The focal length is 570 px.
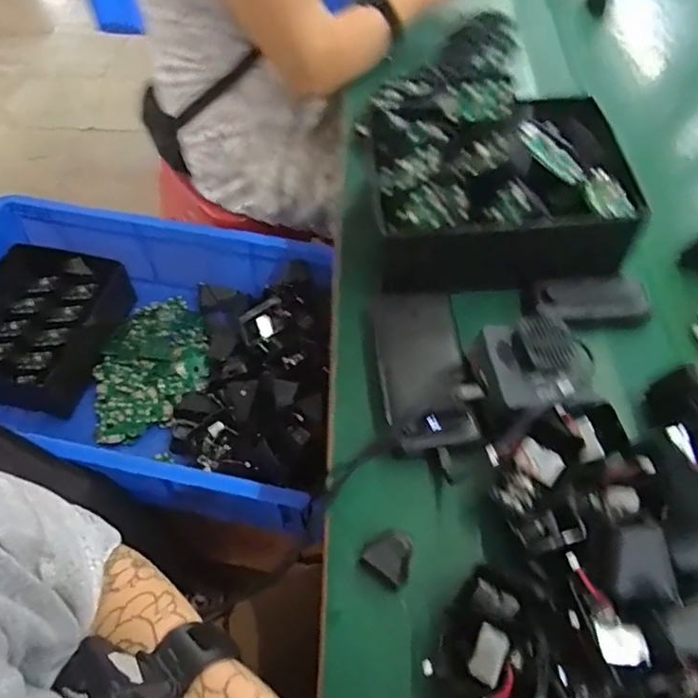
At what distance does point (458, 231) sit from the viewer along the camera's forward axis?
1.614 feet

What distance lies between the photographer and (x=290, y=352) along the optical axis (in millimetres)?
738

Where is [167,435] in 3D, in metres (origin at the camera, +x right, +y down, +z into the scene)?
(-0.263, 0.125, 0.811)

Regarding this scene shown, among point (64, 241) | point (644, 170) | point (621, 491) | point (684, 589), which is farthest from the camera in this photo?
point (644, 170)

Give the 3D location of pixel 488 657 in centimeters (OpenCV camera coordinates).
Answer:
(8.4, 18.6, 33.7)

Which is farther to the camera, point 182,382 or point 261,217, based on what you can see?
point 261,217

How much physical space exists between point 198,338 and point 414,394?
0.533 m

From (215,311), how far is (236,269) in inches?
3.23

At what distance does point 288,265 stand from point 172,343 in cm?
21.8

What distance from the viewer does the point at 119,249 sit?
911mm

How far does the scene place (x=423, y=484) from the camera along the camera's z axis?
0.442 meters

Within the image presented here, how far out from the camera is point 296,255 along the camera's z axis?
0.855 m

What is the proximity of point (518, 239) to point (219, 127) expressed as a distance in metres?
0.550

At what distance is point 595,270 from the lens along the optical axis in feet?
1.745

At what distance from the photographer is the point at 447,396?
43.9 centimetres

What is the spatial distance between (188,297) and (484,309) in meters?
0.568

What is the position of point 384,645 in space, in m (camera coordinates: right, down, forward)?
(0.024, 0.199, 0.375)

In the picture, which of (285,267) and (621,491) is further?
(285,267)

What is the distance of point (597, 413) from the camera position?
1.419 ft

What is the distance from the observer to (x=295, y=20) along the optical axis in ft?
2.271

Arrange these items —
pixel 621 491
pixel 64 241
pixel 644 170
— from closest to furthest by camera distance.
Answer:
pixel 621 491 < pixel 64 241 < pixel 644 170

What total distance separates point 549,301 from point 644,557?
0.256m

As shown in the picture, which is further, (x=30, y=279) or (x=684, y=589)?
(x=30, y=279)
